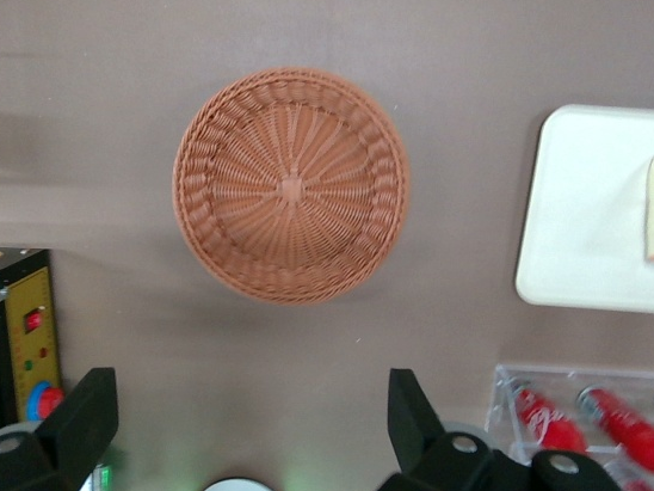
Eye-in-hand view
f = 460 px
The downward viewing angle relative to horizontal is 76 degrees.
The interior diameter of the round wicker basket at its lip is 10.8 inches.
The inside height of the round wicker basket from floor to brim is 1.8 inches.
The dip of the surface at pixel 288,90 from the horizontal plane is 55 degrees.
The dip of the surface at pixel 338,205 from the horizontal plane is 2 degrees.
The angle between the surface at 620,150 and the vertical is 89 degrees.
